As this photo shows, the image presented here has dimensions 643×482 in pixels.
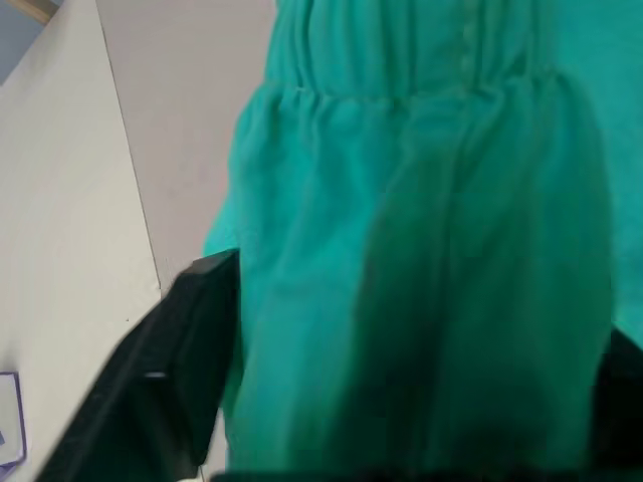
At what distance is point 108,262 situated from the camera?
13.74 inches

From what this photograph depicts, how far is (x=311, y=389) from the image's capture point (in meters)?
0.07

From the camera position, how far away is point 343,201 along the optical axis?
0.08 m

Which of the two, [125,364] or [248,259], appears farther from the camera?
[248,259]

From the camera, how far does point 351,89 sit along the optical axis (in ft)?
0.29

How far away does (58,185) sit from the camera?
42.8 cm

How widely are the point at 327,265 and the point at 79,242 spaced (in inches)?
15.14

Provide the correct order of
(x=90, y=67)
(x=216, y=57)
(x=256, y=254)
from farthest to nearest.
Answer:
(x=90, y=67) → (x=216, y=57) → (x=256, y=254)

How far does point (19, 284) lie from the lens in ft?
1.40

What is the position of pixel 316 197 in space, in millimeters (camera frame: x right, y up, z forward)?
(0, 9, 81)

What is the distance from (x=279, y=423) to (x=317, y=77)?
0.247 ft

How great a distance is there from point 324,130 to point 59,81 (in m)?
0.54

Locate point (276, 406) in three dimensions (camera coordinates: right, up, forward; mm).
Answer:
(-7, -28, 67)

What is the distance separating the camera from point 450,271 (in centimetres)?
6.9

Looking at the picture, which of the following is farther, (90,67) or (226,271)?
(90,67)

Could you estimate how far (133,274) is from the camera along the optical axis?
326 mm

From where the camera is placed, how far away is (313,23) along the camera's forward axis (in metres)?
0.10

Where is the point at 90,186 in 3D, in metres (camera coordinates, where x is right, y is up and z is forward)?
(-0.227, 0.055, 0.392)

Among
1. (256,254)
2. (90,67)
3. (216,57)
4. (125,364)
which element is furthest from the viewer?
(90,67)

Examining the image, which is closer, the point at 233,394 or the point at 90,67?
the point at 233,394

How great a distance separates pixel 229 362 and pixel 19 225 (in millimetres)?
507

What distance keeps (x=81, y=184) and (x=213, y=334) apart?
404mm
